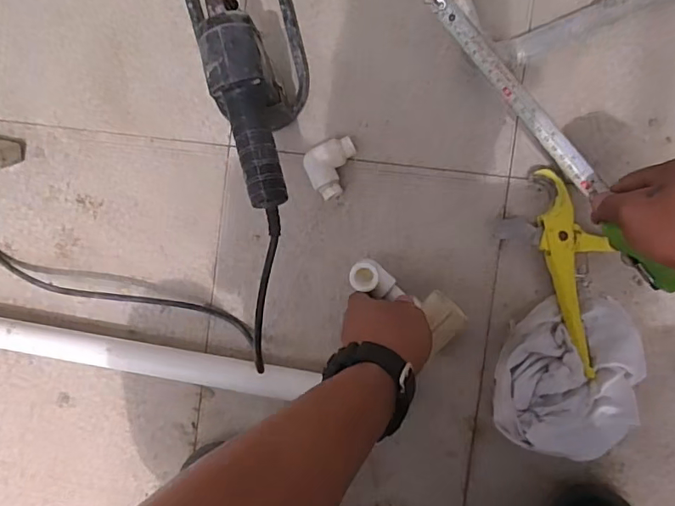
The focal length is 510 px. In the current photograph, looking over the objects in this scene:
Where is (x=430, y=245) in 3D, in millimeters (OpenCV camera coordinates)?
(98, -8, 537)

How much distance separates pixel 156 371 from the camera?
555 millimetres

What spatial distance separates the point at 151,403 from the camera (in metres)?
0.583

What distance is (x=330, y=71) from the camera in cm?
54.8

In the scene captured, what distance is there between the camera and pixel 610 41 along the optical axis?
0.521 metres

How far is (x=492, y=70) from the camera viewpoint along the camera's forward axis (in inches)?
16.32

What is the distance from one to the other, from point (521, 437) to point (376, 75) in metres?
0.404

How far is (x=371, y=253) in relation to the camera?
54.6cm

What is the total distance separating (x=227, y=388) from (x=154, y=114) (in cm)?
31.9

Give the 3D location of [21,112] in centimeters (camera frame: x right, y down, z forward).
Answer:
(-36.7, -16.3, 58.7)

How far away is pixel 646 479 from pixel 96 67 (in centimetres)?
75.2

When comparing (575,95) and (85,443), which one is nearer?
(575,95)

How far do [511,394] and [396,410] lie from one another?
7.36 inches

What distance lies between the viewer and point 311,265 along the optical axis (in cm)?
55.2

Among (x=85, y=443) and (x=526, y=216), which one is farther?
(x=85, y=443)

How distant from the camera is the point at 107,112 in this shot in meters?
0.577

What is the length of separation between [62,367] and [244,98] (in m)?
0.386

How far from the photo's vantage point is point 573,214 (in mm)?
507

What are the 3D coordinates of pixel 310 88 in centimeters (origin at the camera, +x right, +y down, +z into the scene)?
(-2.9, -17.9, 55.0)

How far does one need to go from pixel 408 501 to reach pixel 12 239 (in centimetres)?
54.0

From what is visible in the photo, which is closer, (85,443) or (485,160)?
(485,160)
